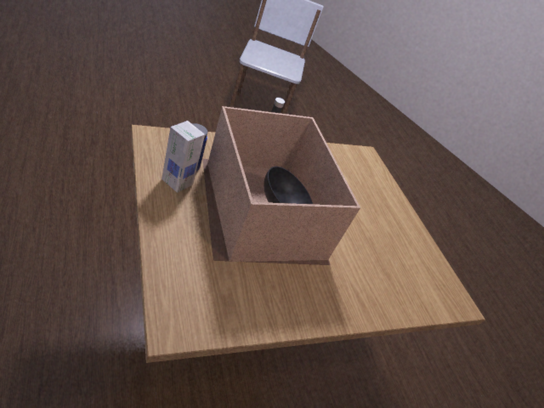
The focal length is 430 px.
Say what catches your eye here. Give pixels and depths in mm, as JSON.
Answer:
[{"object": "bowl", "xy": [285, 188], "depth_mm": 1302}, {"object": "box", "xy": [182, 155], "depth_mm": 1171}]

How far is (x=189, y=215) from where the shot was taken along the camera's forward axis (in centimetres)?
120.7

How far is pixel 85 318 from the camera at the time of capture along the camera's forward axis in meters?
1.775

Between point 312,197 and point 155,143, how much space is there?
0.537 metres

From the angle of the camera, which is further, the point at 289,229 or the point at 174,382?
the point at 174,382

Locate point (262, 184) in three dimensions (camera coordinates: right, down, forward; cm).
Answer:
(-3.2, -6.5, 139.7)

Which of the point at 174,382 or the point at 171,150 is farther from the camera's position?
the point at 174,382

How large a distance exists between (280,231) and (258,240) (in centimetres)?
6.0

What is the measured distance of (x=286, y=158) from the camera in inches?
57.34

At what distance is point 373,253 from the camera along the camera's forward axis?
1324 millimetres

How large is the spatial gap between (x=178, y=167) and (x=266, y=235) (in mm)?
332

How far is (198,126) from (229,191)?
0.859 feet

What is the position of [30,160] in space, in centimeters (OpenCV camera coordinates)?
(-130.2, -23.6, 229.7)

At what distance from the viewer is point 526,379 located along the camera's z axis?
2.251 meters

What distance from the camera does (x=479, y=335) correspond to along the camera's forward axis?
2375mm

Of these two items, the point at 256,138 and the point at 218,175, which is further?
the point at 256,138

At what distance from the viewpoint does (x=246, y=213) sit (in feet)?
3.327

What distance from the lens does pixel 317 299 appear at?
1131mm
